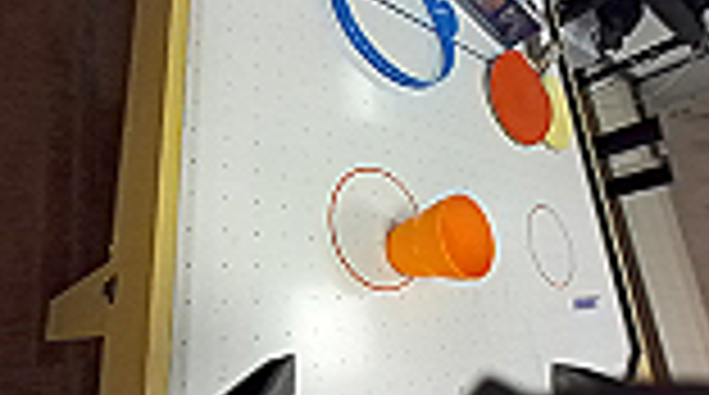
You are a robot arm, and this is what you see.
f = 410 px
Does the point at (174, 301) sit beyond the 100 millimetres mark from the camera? Yes.
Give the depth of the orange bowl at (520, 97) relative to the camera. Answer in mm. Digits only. 670
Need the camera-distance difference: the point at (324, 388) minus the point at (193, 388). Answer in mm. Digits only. 59
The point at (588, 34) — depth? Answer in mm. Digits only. 1938
